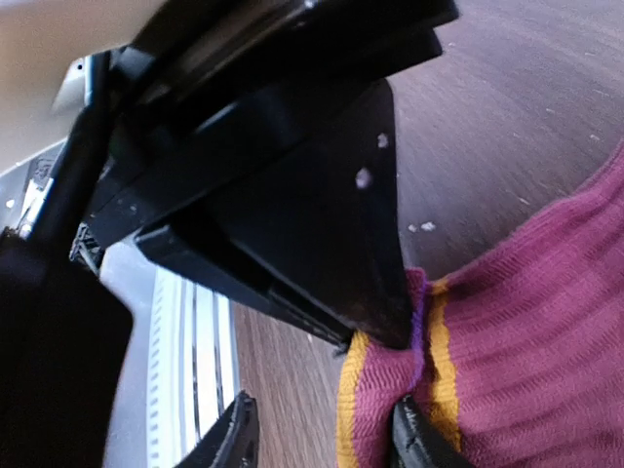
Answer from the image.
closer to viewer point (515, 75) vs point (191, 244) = Point (191, 244)
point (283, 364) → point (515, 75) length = 169 mm
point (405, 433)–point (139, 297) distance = 353 mm
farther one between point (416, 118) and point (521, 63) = Point (416, 118)
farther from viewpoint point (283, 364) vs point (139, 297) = Point (139, 297)
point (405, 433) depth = 73 mm
